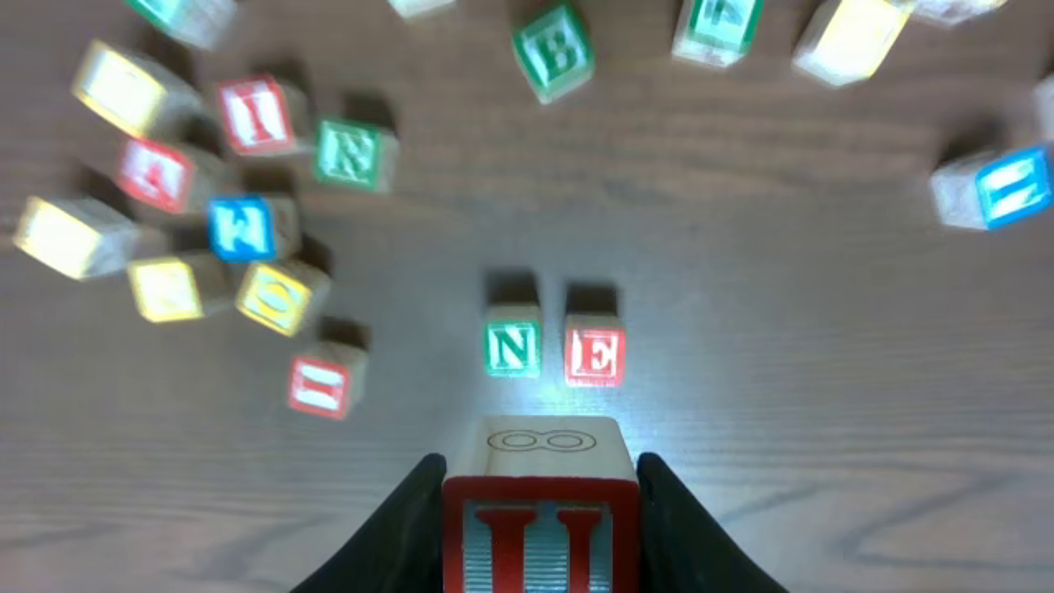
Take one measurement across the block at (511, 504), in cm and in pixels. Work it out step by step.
Physical size ≈ 2.8 cm
Edge pixels: (443, 504), (638, 504)
Apparent size = 638 - 443 = 195 px
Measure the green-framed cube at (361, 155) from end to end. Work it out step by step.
Physical size ≈ 3.6 cm
Edge pixels: (318, 148), (394, 162)
Apparent size = sqrt((394 - 318)^2 + (162 - 148)^2) = 77 px
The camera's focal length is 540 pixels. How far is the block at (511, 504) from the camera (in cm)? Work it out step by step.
Distance = focal length * physical size / apparent size = 540 * 2.8 / 195 = 7.8 cm
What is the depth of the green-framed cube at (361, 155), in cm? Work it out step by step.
Distance = focal length * physical size / apparent size = 540 * 3.6 / 77 = 25.2 cm
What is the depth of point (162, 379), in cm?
32.0
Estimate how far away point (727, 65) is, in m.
0.27
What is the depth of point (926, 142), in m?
0.28
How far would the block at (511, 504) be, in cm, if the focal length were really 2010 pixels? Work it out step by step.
Distance = focal length * physical size / apparent size = 2010 * 2.8 / 195 = 28.9 cm
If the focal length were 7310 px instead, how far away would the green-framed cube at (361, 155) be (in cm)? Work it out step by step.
Distance = focal length * physical size / apparent size = 7310 * 3.6 / 77 = 341.8 cm
